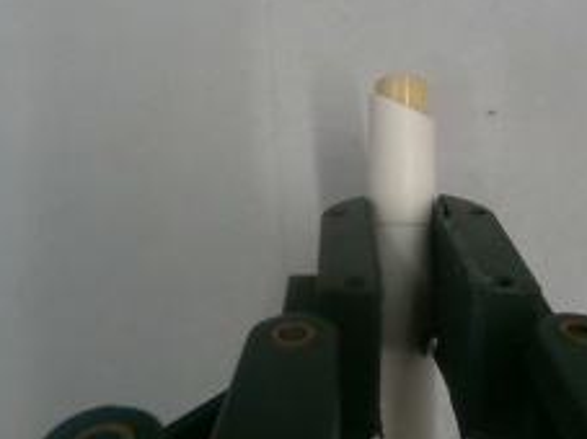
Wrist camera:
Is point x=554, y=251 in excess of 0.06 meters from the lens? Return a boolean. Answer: True
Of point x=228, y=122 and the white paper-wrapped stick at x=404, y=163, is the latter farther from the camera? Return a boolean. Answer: False
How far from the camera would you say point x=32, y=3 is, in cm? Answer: 15.2 centimeters.
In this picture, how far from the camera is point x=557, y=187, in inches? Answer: 5.4 inches.
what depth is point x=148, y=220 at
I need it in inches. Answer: 5.5 inches.
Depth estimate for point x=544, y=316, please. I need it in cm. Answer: 7.1 centimeters.
